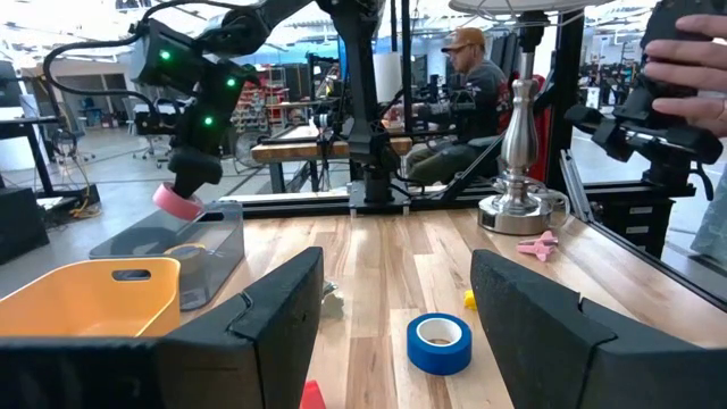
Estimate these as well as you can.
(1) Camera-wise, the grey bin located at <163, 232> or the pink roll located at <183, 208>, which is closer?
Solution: the pink roll
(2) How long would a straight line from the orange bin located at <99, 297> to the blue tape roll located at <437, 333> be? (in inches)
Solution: 15.8 in
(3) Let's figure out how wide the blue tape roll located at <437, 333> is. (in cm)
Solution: 6.3 cm
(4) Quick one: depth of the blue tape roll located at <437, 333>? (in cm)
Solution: 38.8 cm
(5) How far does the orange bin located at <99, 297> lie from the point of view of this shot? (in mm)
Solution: 440 mm
